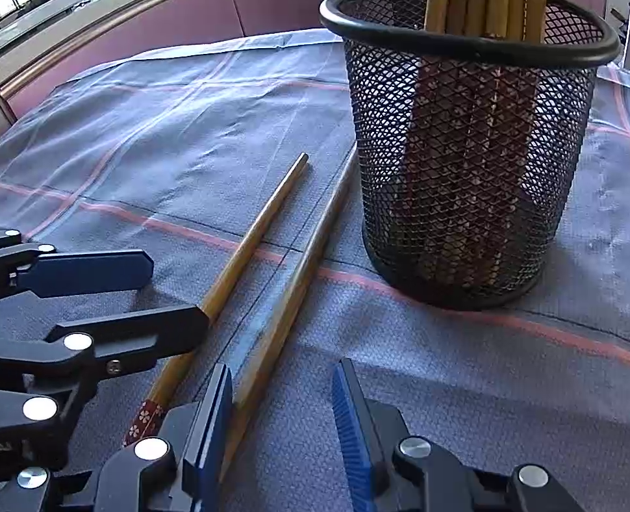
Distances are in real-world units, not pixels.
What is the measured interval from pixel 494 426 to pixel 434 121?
0.297ft

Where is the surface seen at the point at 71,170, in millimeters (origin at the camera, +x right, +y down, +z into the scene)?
(-185, -68, 260)

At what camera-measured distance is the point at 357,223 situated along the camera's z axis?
0.176 m

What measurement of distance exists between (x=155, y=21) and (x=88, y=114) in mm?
606

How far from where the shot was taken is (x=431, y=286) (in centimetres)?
13.9

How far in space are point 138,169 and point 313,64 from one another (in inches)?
6.21

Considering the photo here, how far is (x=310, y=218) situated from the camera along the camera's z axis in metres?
0.182

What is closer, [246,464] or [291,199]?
[246,464]

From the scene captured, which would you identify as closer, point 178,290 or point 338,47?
point 178,290

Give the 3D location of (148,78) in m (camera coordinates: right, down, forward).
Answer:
(-0.164, -0.182, 0.351)

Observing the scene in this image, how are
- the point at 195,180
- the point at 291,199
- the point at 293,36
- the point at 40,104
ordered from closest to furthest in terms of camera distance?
the point at 291,199, the point at 195,180, the point at 293,36, the point at 40,104

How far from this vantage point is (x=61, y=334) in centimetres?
9.7

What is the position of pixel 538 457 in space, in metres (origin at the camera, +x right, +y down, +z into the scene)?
(0.070, 0.060, 0.097)

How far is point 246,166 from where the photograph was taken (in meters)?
0.218

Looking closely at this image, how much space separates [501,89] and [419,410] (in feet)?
0.310

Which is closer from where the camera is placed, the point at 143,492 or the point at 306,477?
the point at 143,492

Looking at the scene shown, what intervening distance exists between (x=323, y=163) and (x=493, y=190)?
0.118 m

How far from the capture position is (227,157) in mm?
227

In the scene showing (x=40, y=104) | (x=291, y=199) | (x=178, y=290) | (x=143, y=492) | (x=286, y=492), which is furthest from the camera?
(x=40, y=104)

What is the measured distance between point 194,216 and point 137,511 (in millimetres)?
159

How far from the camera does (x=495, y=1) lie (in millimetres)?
106

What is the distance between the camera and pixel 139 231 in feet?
0.645

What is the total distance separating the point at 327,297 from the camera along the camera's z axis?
0.152m
